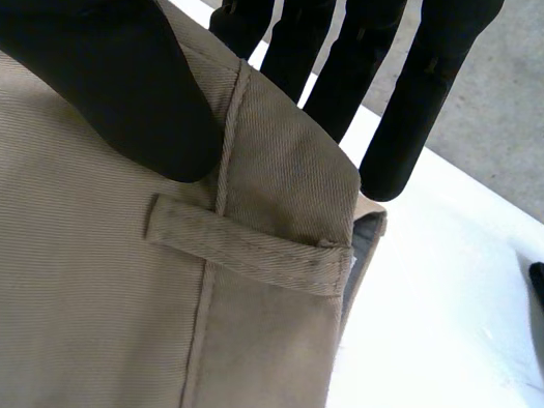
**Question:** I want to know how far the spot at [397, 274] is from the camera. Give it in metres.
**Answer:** Maybe 0.311 metres.

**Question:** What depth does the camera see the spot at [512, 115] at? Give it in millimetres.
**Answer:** 573 millimetres from the camera.

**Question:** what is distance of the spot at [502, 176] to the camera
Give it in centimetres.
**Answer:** The depth is 61.1 centimetres.

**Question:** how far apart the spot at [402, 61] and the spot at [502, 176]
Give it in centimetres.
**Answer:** I'd say 22.4 centimetres.

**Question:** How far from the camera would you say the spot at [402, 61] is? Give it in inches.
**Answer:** Approximately 23.4 inches.

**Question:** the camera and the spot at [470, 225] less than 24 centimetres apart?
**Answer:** nope

